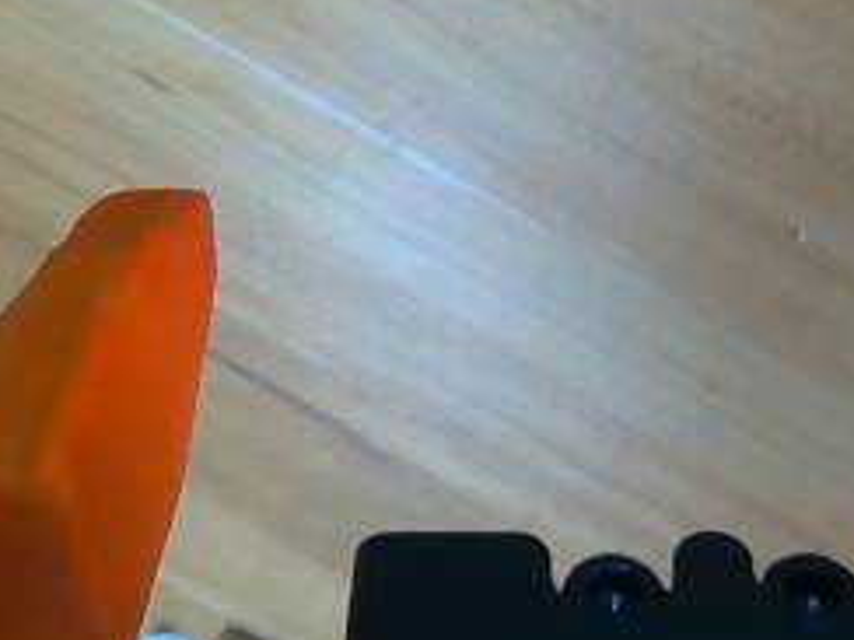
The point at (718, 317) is 0.0 centimetres above the table.
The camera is 29.3 centimetres above the table.
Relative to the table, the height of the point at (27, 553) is 20.5 centimetres.
